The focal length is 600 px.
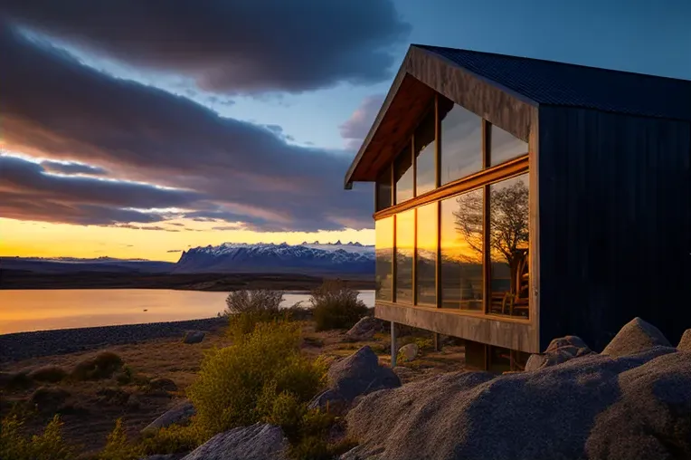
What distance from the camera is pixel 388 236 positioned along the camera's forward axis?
13539 mm

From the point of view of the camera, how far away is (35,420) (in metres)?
9.90

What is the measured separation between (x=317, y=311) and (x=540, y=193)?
1619 cm

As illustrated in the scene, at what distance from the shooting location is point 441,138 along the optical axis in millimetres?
10531

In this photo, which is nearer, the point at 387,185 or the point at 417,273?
the point at 417,273

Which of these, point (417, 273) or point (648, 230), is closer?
point (648, 230)

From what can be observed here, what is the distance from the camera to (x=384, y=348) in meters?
15.5

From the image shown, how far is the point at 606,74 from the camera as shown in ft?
34.9

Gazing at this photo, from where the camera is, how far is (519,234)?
26.6 feet

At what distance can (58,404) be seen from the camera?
34.4 ft

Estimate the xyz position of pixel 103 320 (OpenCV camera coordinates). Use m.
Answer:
(-15.00, 5.58, 37.22)

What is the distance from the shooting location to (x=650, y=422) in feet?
12.3

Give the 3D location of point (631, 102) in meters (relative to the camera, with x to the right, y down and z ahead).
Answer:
(4.05, -1.80, 8.48)

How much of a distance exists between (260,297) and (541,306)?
16951 millimetres

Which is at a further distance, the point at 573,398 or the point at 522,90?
the point at 522,90

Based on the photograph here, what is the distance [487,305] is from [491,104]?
287cm

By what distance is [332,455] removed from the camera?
502cm

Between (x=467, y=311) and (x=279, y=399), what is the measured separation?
4.24m

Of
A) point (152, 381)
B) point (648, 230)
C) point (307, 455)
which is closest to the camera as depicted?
point (307, 455)

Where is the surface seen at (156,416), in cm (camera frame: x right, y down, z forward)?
(-308, 303, 974)

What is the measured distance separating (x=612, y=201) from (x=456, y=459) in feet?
15.9

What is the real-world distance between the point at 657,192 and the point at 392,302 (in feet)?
20.7

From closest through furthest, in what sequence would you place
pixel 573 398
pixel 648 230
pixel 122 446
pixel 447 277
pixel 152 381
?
pixel 573 398
pixel 122 446
pixel 648 230
pixel 447 277
pixel 152 381
